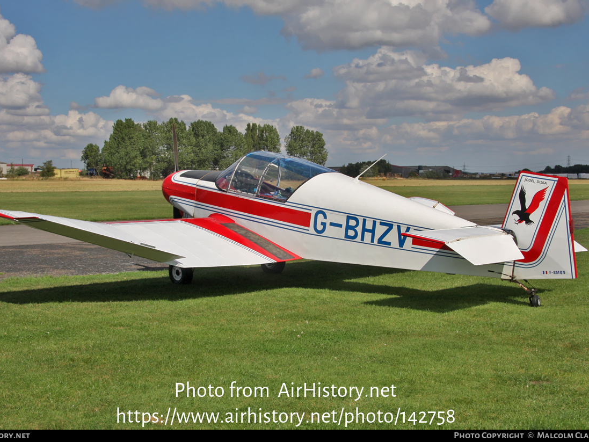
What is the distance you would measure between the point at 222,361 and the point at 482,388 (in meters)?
2.28

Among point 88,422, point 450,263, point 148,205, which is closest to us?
point 88,422

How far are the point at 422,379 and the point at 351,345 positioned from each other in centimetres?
106

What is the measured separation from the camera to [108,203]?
32.4 m

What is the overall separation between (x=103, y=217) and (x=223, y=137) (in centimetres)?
5598

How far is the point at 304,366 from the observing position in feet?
14.8

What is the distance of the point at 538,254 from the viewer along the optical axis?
20.8 ft

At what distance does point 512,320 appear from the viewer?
19.8ft

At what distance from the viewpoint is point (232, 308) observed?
6.87m

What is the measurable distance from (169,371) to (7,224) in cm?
1723

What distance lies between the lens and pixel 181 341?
5296 mm

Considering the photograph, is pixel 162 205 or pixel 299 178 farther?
pixel 162 205

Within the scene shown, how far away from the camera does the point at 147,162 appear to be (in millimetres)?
76544

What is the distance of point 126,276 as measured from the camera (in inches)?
368

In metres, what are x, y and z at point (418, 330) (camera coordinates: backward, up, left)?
(-5.69, -1.24, -1.41)

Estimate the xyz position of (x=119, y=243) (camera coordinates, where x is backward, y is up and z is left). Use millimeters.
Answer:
(-6953, -309, 2456)

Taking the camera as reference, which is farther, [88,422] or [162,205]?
[162,205]

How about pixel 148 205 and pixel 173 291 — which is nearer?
pixel 173 291

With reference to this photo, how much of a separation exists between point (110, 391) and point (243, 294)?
401cm

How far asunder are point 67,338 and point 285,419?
303 centimetres

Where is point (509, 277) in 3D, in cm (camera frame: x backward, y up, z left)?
(-650, -73, -279)

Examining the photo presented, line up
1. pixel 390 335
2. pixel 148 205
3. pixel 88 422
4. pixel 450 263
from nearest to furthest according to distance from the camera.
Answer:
pixel 88 422 → pixel 390 335 → pixel 450 263 → pixel 148 205

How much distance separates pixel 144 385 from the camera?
4088mm
